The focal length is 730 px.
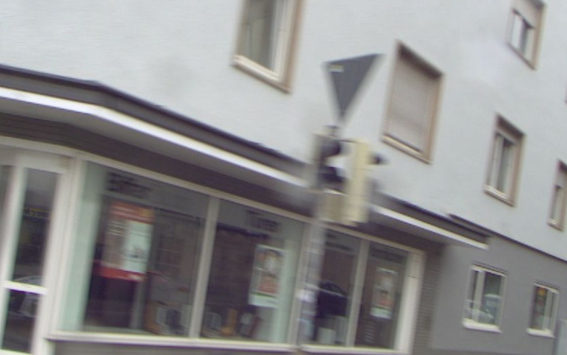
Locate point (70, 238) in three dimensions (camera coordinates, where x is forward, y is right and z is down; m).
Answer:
(7.66, -2.28, 0.63)

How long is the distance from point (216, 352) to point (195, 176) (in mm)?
2339

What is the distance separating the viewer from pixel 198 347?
9.34m

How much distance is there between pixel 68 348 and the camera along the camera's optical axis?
7.75 m

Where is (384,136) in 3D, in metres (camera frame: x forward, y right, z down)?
(13.01, 1.76, -0.66)

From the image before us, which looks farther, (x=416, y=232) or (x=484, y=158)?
(x=484, y=158)

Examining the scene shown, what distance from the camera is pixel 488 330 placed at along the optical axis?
16914 millimetres

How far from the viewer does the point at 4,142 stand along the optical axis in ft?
24.8

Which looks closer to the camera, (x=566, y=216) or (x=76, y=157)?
(x=76, y=157)

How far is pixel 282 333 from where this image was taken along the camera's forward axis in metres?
11.1

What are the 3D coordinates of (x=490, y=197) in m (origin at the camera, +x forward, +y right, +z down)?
(16.67, 4.63, 0.45)

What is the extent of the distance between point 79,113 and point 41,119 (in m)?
0.96

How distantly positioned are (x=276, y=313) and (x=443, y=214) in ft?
17.3

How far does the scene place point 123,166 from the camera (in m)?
8.24

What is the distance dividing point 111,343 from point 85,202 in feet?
5.25

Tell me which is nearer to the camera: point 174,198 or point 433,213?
point 174,198

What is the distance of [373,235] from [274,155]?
4.06 m

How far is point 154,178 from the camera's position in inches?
339

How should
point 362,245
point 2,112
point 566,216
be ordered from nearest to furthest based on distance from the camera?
1. point 2,112
2. point 362,245
3. point 566,216

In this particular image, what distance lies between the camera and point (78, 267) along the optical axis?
8.02 metres

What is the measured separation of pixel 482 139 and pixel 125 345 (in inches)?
404

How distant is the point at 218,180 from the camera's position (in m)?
9.56

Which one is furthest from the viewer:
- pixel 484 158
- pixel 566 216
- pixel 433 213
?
pixel 566 216
